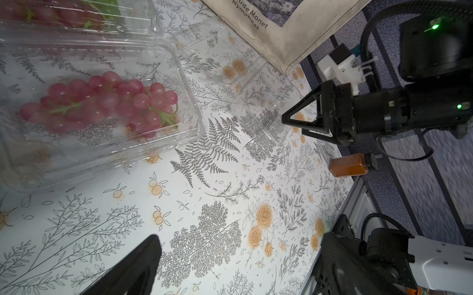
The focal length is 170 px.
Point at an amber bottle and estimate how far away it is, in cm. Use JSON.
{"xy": [349, 167], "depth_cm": 45.3}
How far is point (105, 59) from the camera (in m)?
0.229
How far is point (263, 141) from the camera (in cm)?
36.8
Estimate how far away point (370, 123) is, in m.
0.227
